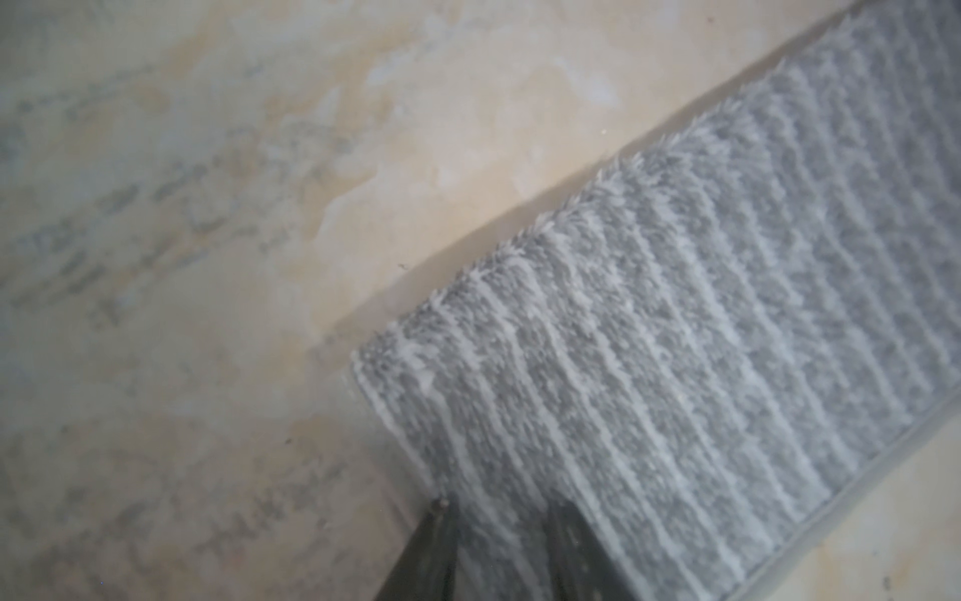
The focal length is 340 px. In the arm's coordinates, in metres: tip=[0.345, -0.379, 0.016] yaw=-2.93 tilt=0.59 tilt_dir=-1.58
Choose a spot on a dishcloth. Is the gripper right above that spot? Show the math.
Dishcloth: at (676, 363)
Going straight down, the gripper lands at: (486, 498)
Error right in the image ≈ 0.054 m
Error up in the image ≈ 0.036 m
Image right, in the arm's axes = (cos(yaw), sin(yaw)) = (cos(-2.93), sin(-2.93)) = (-0.978, -0.210)
Image up, in the arm's axes = (-sin(yaw), cos(yaw)) = (0.210, -0.978)
Move = error right * image right + error up * image up = 0.054 * (-0.978, -0.210) + 0.036 * (0.210, -0.978) = (-0.045, -0.047) m
Goal = tip + move = (0.345, -0.379) + (-0.045, -0.047) = (0.300, -0.426) m
Length of the move = sqrt((-0.045)^2 + (-0.047)^2) = 0.065 m
Lined up (within 0.02 m)? 0.065 >= 0.02, so no
